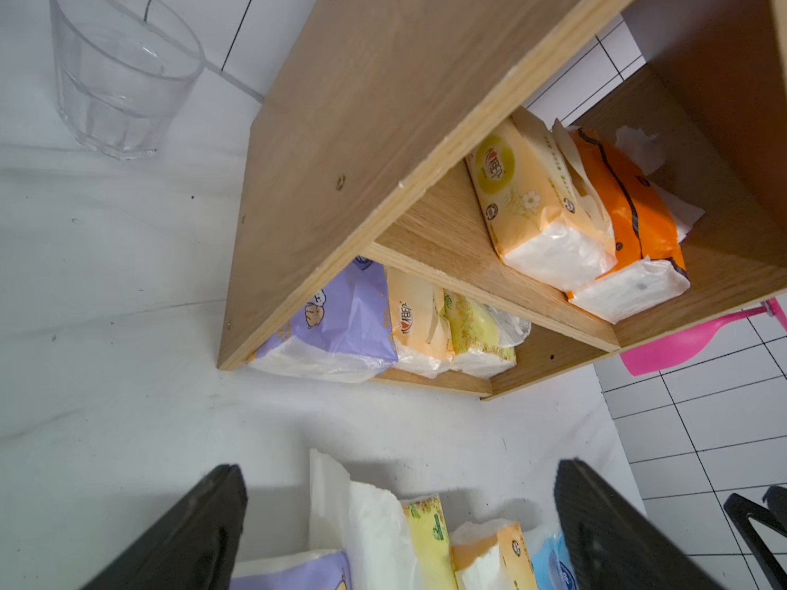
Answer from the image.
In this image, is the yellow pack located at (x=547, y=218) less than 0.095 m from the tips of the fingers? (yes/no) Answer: no
